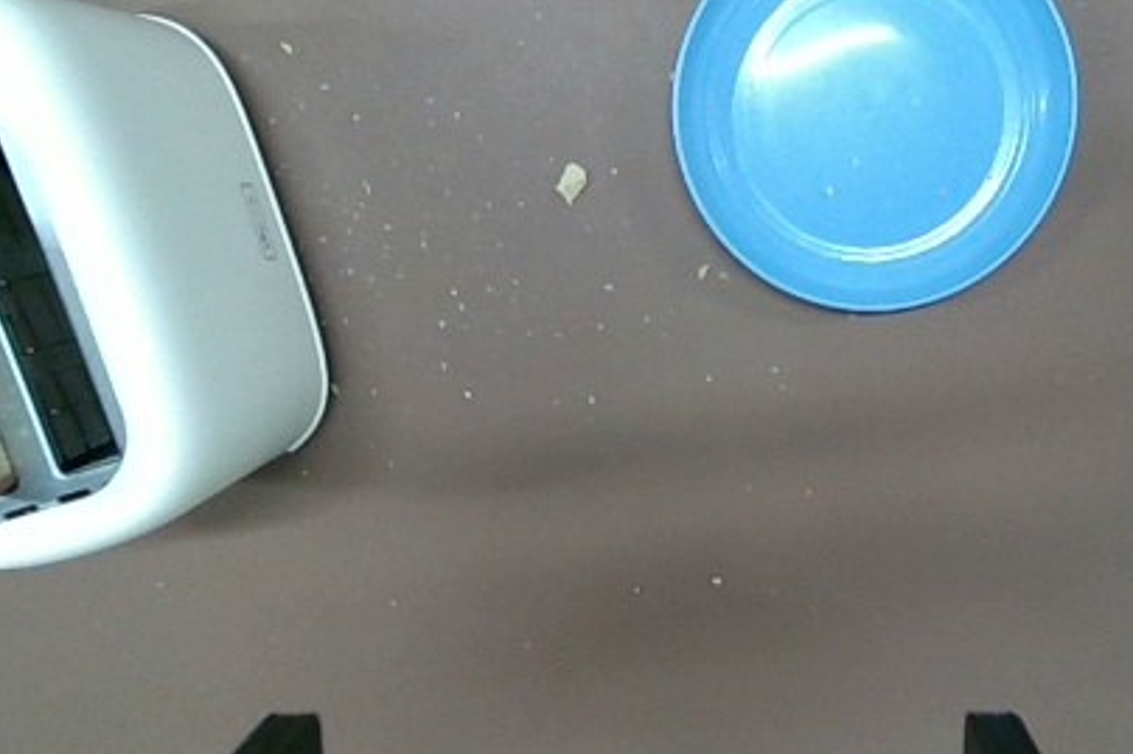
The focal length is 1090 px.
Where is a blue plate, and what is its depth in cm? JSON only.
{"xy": [879, 96], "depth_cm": 54.2}
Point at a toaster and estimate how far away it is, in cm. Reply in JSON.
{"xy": [68, 144], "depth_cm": 39.7}
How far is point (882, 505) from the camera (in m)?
0.58
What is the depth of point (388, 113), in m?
0.55
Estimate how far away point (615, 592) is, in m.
0.59
